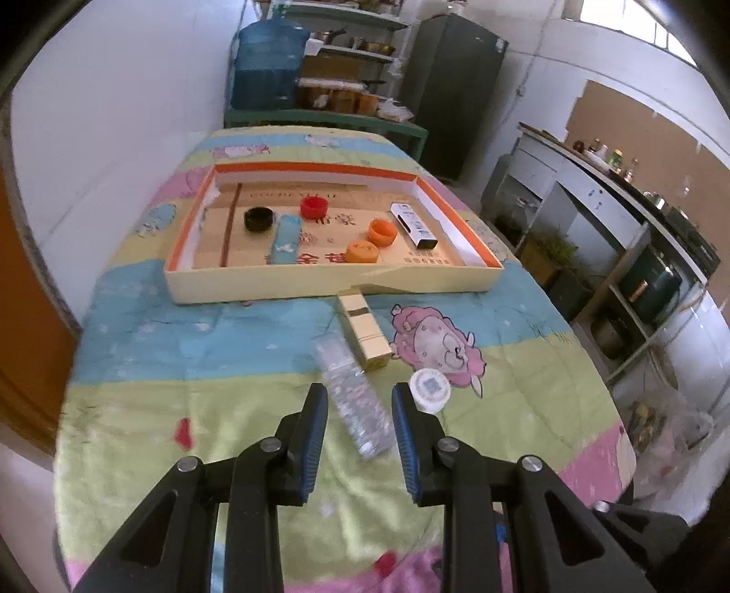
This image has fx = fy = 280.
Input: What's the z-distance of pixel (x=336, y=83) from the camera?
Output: 79.4 cm
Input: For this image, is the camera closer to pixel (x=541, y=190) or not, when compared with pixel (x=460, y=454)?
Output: no
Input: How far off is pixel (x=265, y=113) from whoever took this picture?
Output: 75.9 cm
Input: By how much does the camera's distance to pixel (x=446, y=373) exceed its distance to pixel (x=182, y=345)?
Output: 3.5 cm
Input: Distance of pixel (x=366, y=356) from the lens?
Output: 17.3 cm
